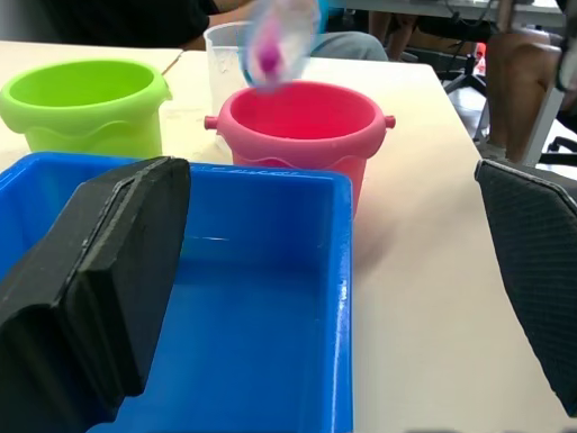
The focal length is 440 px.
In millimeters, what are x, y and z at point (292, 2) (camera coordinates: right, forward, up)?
(3, 307, 153)

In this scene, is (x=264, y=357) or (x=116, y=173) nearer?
(x=116, y=173)

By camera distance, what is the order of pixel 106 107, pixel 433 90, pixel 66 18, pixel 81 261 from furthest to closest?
pixel 66 18 > pixel 433 90 > pixel 106 107 > pixel 81 261

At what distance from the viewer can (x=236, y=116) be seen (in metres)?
0.31

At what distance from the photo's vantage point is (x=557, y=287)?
0.07 metres

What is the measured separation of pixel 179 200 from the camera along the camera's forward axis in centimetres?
9.2

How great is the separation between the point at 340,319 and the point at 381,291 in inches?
4.56

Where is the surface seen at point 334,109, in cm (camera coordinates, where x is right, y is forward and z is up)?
(3.6, 33.5, 8.3)

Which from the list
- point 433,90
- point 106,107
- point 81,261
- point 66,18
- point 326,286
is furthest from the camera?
point 66,18

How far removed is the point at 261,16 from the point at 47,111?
0.16 metres

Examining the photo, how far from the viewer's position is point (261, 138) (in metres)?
0.27

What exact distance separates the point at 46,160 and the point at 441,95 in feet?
1.57

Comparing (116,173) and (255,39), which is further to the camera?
(255,39)

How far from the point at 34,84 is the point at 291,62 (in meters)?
0.21

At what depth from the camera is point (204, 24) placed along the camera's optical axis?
95.9cm

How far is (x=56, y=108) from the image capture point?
0.988 feet

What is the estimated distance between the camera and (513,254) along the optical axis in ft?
0.27

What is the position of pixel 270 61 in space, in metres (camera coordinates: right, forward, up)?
(-0.013, 0.320, 0.115)

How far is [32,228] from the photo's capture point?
27.2 cm

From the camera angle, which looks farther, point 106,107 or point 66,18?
point 66,18

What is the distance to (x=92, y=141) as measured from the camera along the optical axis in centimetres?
31.5

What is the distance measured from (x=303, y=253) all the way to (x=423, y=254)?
103 millimetres

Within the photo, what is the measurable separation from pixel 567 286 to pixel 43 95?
0.39m
